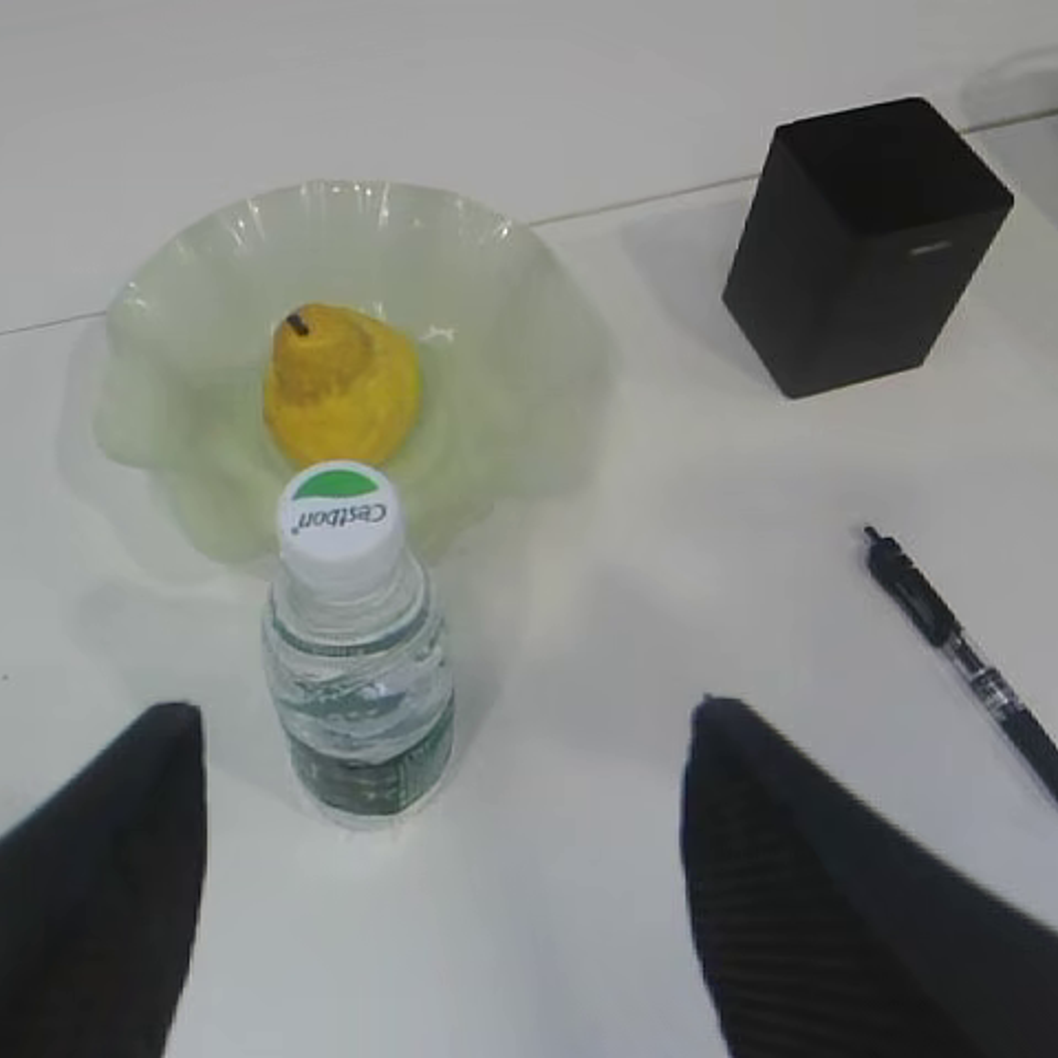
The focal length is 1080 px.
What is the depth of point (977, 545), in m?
0.47
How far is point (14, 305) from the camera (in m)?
0.55
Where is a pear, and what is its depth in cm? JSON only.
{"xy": [340, 386], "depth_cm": 43.9}
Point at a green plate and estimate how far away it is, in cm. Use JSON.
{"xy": [534, 331], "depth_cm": 49.0}
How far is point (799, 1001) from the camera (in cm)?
8.9
